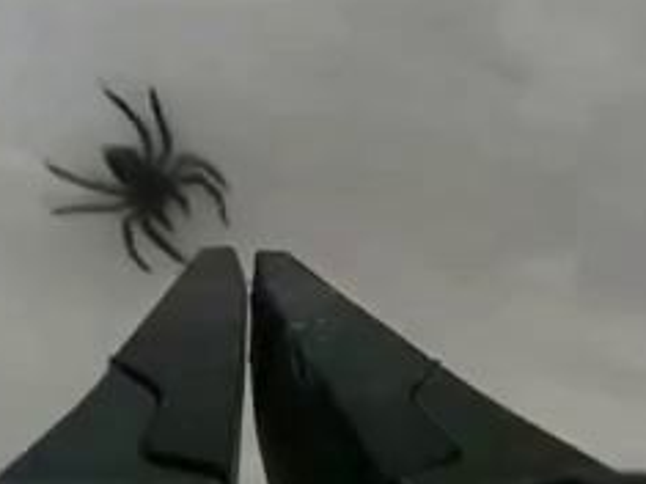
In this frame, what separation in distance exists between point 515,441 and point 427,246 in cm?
9.8

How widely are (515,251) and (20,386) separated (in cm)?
9.9

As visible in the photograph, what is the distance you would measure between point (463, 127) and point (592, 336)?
4.3 cm

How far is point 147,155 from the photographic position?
16.5 cm

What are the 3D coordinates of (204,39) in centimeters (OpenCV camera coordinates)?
(-2.1, -3.7, 15.9)

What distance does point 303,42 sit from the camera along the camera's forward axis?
0.158 metres

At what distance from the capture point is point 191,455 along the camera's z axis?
0.063m

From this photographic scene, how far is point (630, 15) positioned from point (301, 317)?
0.095 meters

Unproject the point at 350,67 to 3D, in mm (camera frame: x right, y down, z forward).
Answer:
(4, -31, 159)

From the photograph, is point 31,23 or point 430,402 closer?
point 430,402

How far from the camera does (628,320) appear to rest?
16.6 centimetres

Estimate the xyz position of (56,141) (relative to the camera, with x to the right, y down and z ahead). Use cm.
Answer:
(-5.1, -1.9, 16.5)

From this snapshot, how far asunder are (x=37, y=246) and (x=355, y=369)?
110 mm

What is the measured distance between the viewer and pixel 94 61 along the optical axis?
0.161 meters

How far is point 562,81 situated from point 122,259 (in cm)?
8.5

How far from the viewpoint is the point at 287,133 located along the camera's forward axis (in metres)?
0.162

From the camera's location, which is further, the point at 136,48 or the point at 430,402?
the point at 136,48

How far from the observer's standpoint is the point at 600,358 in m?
0.168

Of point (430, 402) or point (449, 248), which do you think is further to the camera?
point (449, 248)

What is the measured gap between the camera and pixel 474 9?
15.5 cm

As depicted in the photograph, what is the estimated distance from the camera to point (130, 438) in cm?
6.4
